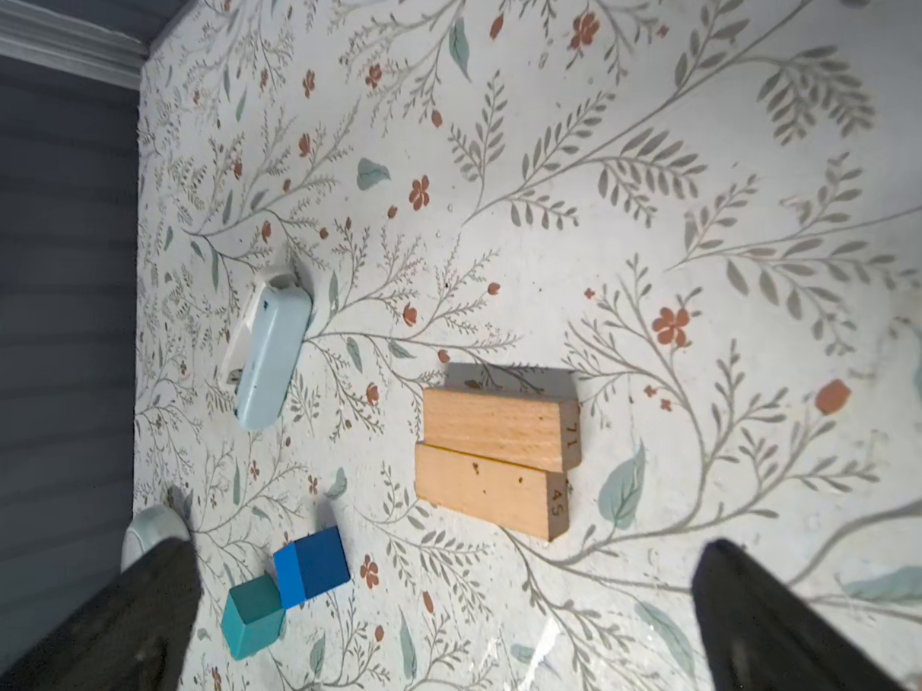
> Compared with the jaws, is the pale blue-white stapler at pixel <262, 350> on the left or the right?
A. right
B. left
B
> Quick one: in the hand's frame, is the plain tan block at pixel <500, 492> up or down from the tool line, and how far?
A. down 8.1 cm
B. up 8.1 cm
A
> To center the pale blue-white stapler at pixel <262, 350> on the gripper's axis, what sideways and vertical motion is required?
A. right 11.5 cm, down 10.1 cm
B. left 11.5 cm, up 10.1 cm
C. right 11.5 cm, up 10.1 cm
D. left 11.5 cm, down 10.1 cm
D
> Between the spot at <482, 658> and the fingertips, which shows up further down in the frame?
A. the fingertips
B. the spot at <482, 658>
B
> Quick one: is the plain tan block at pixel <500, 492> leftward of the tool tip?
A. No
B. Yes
A
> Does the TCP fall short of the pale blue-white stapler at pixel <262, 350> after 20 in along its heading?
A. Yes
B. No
B
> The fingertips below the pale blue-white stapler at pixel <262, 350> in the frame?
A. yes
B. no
A
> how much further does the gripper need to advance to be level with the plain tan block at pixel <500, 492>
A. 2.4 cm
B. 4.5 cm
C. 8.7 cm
C
